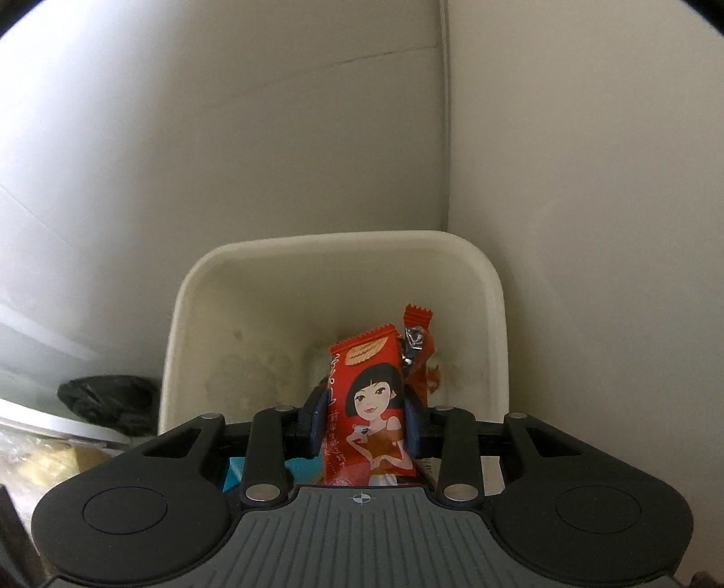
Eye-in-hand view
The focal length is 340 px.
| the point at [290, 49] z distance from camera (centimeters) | 20 |
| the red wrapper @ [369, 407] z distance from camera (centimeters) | 11 |
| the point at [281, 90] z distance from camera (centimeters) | 23 |
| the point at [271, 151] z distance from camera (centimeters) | 27 |
